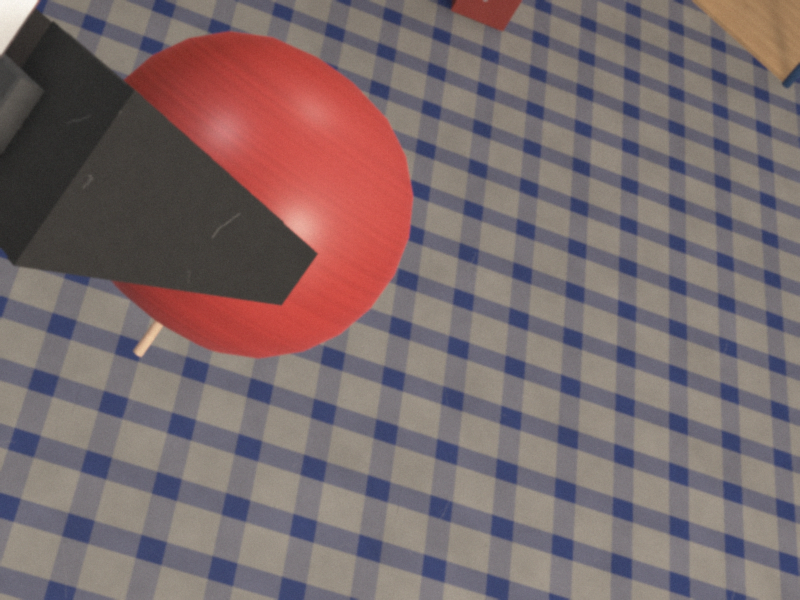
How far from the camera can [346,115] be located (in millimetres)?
341

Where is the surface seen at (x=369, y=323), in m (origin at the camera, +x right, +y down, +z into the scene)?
(-0.028, 0.022, 1.420)

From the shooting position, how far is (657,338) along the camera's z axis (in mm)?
1555

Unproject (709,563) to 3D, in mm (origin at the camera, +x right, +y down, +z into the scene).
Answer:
(286, 244, 1414)

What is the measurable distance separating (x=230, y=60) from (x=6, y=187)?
88mm

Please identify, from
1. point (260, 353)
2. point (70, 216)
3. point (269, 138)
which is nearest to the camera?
point (70, 216)

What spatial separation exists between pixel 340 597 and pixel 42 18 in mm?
938

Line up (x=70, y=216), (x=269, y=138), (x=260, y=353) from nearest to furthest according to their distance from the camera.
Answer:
(x=70, y=216) → (x=269, y=138) → (x=260, y=353)

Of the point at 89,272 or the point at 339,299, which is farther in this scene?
the point at 339,299

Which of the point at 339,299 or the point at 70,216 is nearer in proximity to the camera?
the point at 70,216

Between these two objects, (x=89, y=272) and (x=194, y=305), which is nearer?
(x=89, y=272)

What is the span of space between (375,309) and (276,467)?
21.0cm

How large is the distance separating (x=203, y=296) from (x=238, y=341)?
0.017 meters

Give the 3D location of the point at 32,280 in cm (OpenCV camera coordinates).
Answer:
(-31.3, -1.7, 130.3)

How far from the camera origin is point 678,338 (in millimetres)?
1567

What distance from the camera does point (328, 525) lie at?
4.196 feet

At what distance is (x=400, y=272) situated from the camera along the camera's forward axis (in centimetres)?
147.1

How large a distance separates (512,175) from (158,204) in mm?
1351

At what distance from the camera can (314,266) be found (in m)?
0.336

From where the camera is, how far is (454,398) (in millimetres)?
1408

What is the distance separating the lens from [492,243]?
1541 millimetres

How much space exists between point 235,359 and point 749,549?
0.518m

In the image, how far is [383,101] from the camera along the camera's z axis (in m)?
1.597
